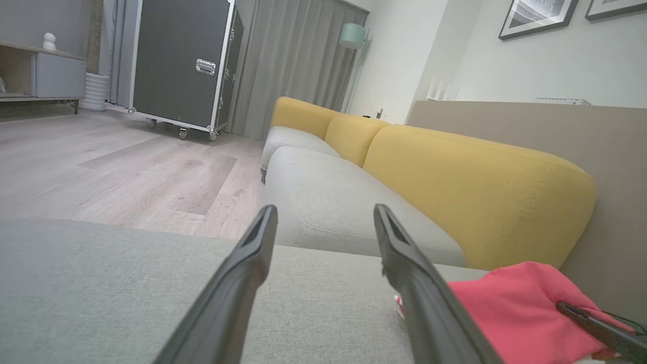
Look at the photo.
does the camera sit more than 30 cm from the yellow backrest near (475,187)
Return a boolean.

true

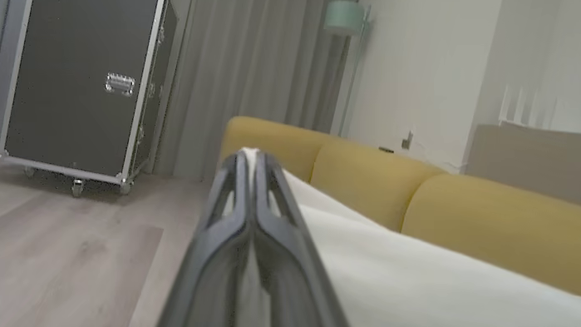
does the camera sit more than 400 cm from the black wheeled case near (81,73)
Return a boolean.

false

